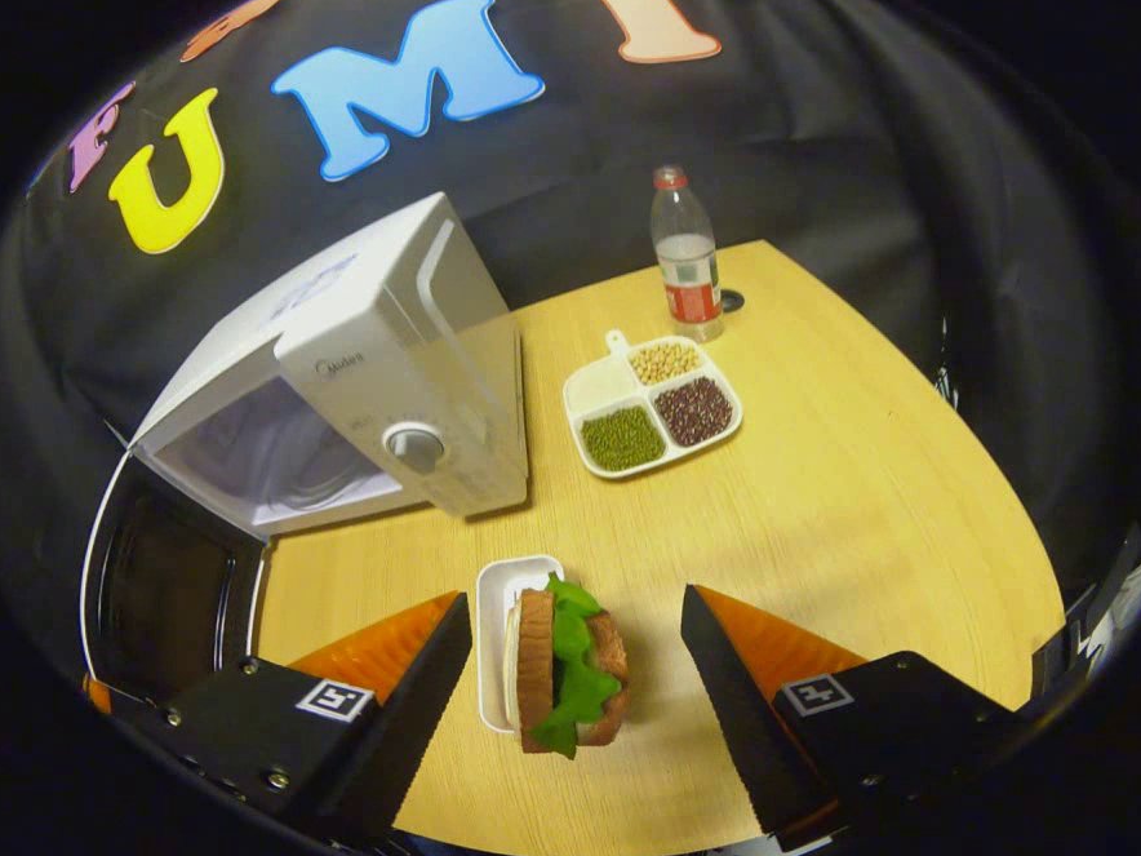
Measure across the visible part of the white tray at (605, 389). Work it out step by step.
Actual size ≈ 16.0 cm
Edge pixels: (568, 423), (717, 368)
Apparent size = √((717 − 568)² + (423 − 368)²) = 159 px
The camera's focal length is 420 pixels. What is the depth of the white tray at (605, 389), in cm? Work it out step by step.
Depth = focal length × actual size ÷ apparent size = 420 × 16.0 ÷ 159 = 42.3 cm
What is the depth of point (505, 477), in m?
0.33
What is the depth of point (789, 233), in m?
0.55
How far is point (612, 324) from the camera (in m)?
0.53
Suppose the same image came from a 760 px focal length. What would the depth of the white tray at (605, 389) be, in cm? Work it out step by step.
Depth = focal length × actual size ÷ apparent size = 760 × 16.0 ÷ 159 = 76.5 cm
